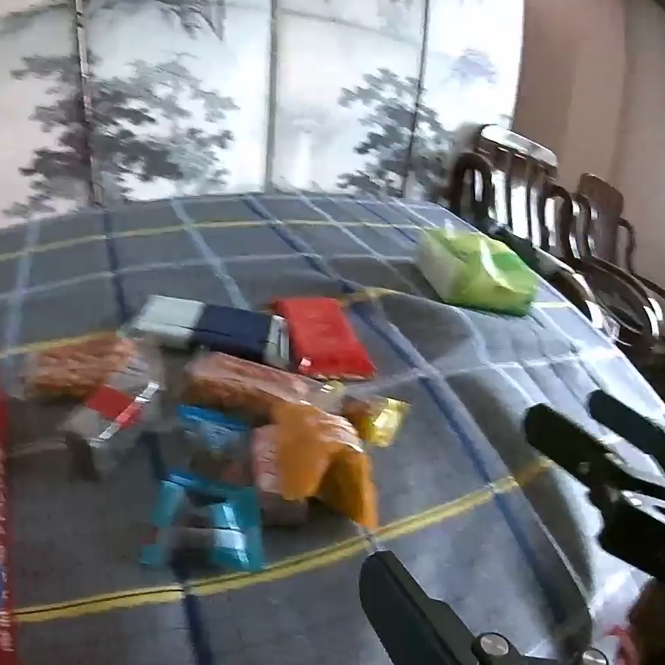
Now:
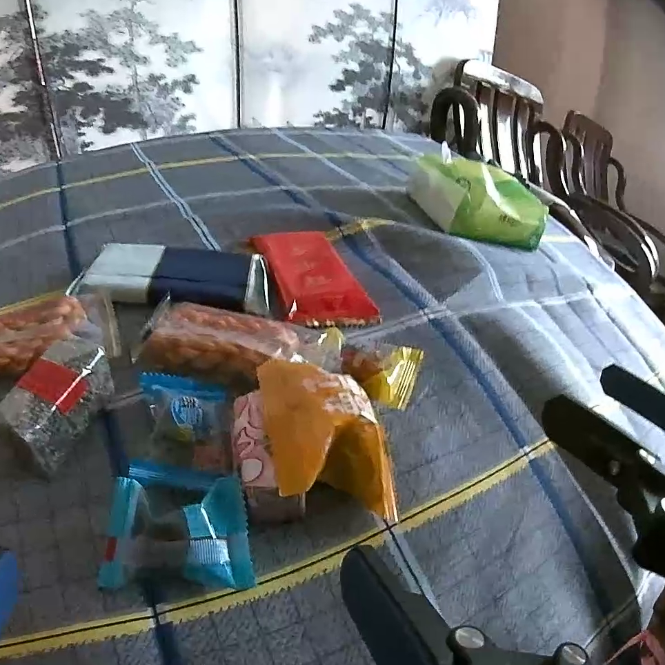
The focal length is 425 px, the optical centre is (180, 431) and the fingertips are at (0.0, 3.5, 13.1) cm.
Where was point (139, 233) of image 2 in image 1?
[179, 287]
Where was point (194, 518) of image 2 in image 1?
[219, 513]
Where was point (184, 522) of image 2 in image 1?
[211, 515]
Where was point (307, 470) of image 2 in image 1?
[305, 483]
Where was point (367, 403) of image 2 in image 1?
[355, 438]
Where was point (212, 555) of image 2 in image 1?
[232, 542]
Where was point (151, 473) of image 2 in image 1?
[187, 480]
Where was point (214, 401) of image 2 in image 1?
[239, 431]
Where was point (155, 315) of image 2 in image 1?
[193, 360]
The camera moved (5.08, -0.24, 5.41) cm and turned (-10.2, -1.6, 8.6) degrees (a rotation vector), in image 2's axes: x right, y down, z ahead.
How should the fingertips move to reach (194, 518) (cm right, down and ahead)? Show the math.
In image 1: (219, 513)
Lens distortion: too large to triangulate
Estimated depth ≈ 14.9 cm
Right of the camera = (x - centre x) * depth / focal length = (194 - 180) * 14.9 / 425 = 0.5 cm
Down from the camera = (y - centre y) * depth / focal length = (518 - 431) * 14.9 / 425 = 3.1 cm
Offset = (right, down, depth) - fingertips = (0.5, 3.1, 14.9) - (0.0, 3.5, 13.1) = (0.5, -0.4, 1.8) cm
Between the fingers? no
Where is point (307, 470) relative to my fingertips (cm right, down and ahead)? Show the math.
In image 1: (305, 483)
Lens distortion: too large to triangulate
Estimated depth ≈ 14.4 cm
Right of the camera = (x - centre x) * depth / focal length = (307 - 180) * 14.4 / 425 = 4.3 cm
Down from the camera = (y - centre y) * depth / focal length = (470 - 431) * 14.4 / 425 = 1.3 cm
Offset = (right, down, depth) - fingertips = (4.3, 1.3, 14.4) - (0.0, 3.5, 13.1) = (4.3, -2.2, 1.3) cm
Between the fingers? no
